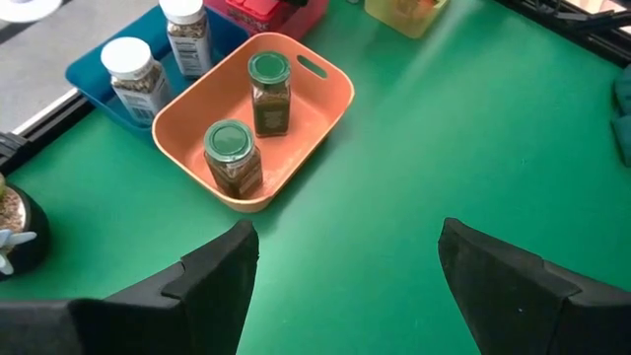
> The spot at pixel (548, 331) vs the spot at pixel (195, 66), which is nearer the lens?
spot at pixel (548, 331)
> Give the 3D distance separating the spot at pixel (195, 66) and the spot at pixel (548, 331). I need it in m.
0.450
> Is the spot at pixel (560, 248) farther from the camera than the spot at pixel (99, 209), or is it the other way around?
spot at pixel (560, 248)
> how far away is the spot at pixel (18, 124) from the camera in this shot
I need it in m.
0.387
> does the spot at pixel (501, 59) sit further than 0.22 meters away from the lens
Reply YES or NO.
YES
